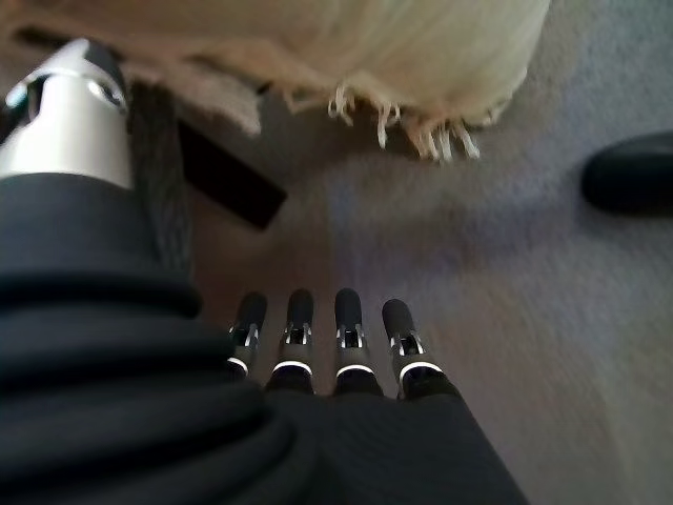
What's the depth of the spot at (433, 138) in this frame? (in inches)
It's 16.0 in away.
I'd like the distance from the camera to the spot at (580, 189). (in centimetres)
Approximately 38.2 cm.
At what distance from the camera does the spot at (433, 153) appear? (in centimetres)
Close to 40.8 cm.
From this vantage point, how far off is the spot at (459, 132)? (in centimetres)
Close to 40.0 cm.
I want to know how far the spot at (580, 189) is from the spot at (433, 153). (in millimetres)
About 164 mm.
